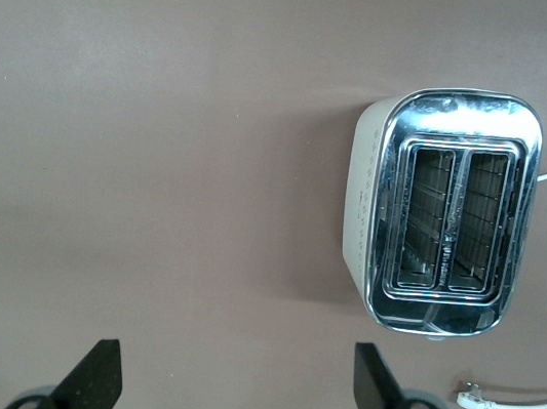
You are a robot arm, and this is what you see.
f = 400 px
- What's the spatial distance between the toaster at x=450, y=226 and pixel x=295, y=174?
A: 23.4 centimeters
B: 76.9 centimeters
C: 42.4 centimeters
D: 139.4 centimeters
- A
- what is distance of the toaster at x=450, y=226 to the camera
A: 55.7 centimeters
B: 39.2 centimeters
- B
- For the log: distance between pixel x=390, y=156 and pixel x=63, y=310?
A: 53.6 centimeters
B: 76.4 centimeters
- A
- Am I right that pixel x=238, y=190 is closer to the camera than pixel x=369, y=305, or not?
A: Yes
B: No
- B
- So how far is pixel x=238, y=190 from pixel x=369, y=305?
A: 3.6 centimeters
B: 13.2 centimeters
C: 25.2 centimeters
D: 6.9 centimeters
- C
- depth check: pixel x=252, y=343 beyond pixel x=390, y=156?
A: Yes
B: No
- A
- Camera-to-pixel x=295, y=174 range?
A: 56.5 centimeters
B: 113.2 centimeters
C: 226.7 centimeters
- A
